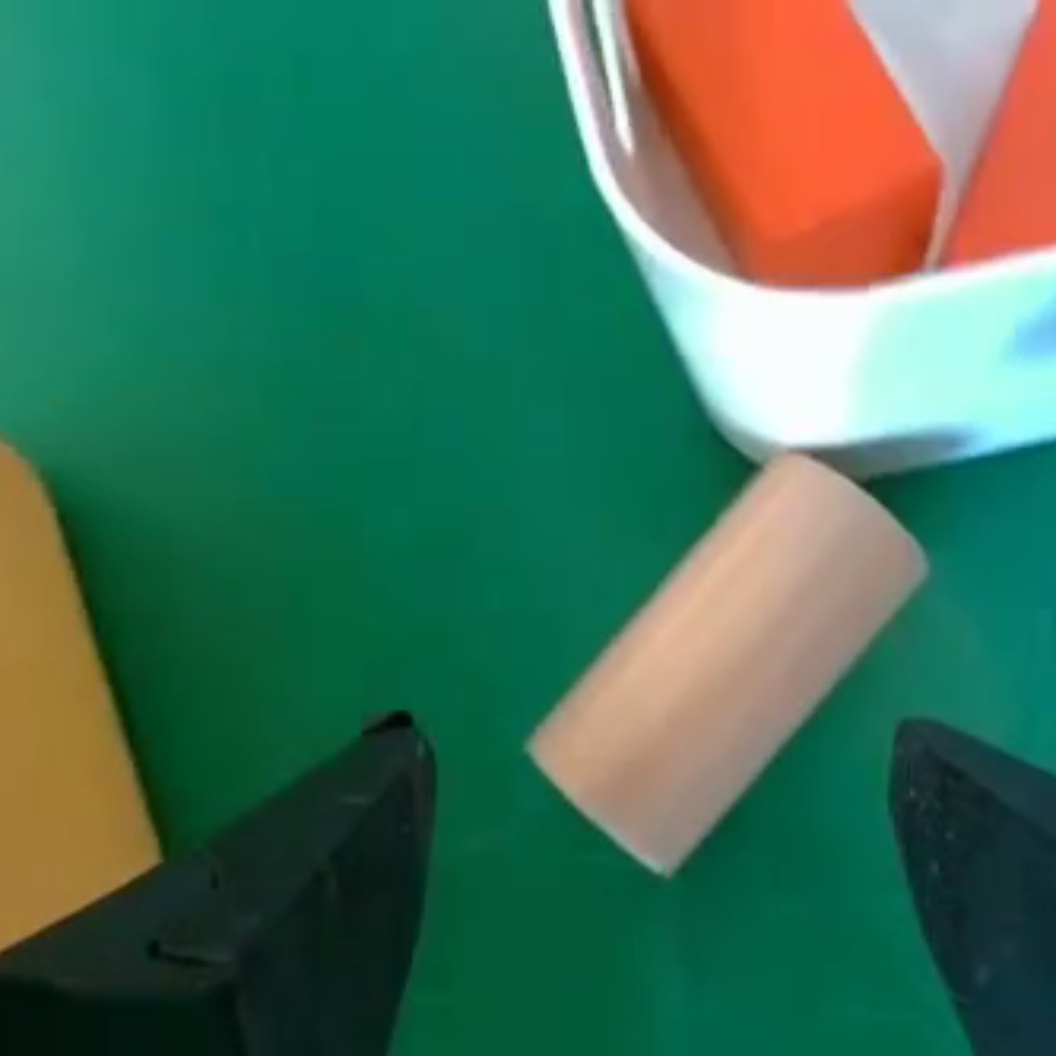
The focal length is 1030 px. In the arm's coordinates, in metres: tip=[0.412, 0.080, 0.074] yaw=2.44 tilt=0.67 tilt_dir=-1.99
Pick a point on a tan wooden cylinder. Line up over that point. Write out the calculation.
Tan wooden cylinder: at (727, 661)
Going straight down, the gripper lands at: (720, 805)
Offset right in the picture ~ 0.003 m
Offset up in the picture ~ 0.021 m
Picture right, in the arm's axes = (cos(yaw), sin(yaw)) = (cos(2.44), sin(2.44)) = (-0.764, 0.645)
Picture up, in the arm's axes = (-sin(yaw), cos(yaw)) = (-0.645, -0.764)
Move = offset right * picture right + offset up * picture up = 0.003 * (-0.764, 0.645) + 0.021 * (-0.645, -0.764) = (-0.016, -0.014) m
Goal = tip + move = (0.412, 0.080) + (-0.016, -0.014) = (0.396, 0.066) m
Length of the move = sqrt((-0.016)**2 + (-0.014)**2) = 0.021 m
Lined up already (within 0.02 m)? 0.021 >= 0.02, so no
